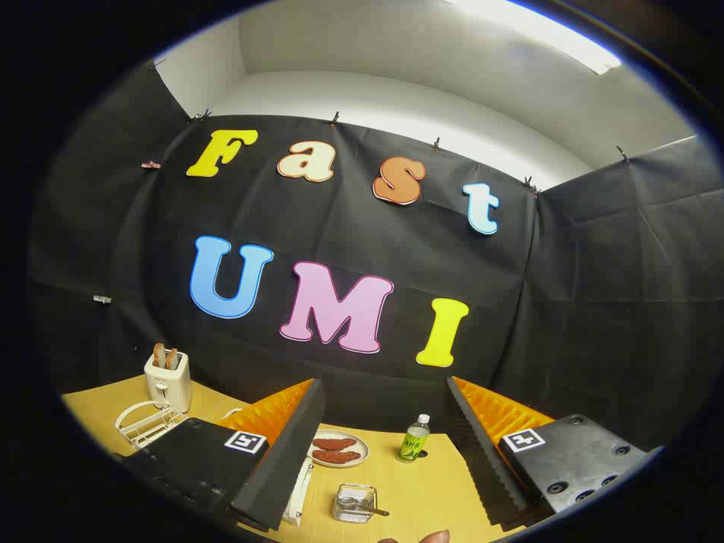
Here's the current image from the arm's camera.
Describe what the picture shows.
A fisheye view past two gripper jaws shows a light wooden table with a toaster, a plate of food, a bottle and other items, in front of a black curtain with colorful letters reading "Fast UMI".

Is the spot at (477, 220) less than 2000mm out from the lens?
yes

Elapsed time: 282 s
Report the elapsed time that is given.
The elapsed time is 282 seconds.

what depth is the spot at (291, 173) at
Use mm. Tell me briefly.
Looks like 877mm.

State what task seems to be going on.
A gripper seems to be positioned over a table to handle food or tableware, though the exact task isn't clear.

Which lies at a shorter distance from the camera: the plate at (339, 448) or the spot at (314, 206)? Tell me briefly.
That would be the plate at (339, 448).

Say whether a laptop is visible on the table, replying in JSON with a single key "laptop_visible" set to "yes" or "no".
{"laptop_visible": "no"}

